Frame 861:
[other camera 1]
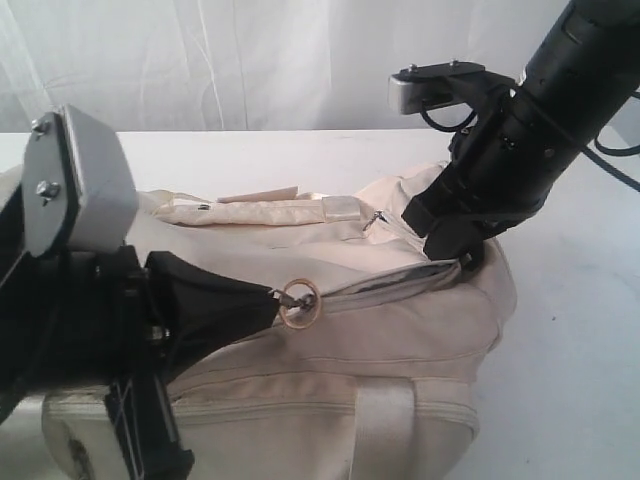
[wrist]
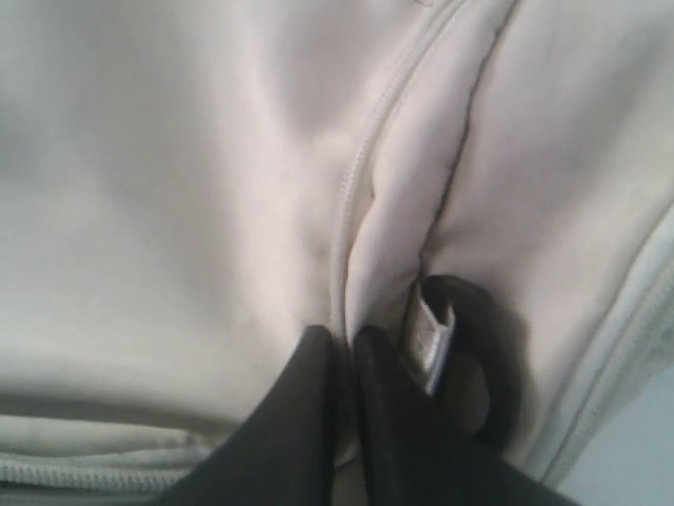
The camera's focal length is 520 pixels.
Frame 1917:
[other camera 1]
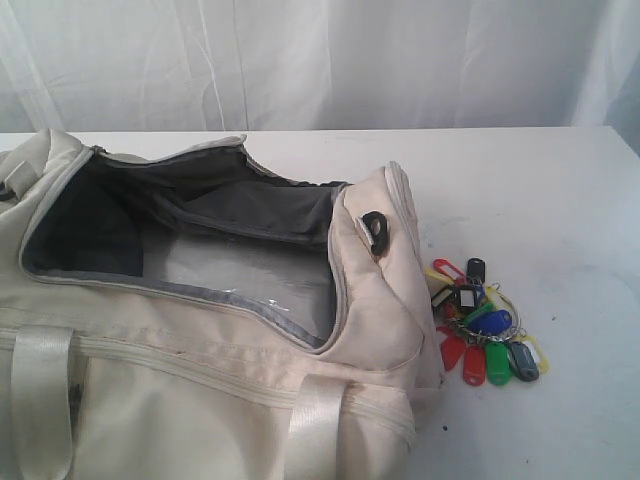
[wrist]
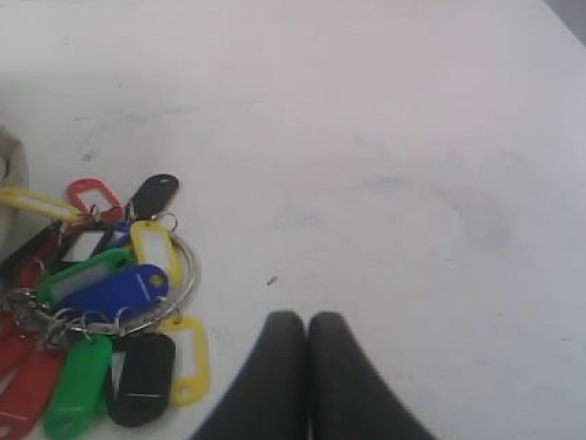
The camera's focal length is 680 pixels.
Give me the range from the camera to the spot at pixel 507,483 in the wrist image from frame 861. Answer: 6.2 cm
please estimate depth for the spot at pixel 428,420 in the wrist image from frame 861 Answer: 7.9 cm
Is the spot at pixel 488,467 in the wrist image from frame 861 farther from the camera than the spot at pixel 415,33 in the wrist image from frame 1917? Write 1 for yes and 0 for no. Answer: 0
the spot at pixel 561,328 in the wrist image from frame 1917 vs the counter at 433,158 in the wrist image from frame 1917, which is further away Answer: the counter at 433,158 in the wrist image from frame 1917
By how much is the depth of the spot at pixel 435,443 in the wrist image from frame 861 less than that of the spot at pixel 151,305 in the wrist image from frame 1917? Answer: 27.1 cm
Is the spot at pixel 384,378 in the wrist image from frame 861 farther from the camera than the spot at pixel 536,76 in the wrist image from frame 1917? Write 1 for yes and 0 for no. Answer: 0
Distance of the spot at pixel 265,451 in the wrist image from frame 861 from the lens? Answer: 7.2 cm
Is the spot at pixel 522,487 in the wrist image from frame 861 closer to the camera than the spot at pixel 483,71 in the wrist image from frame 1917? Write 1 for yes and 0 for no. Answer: 1
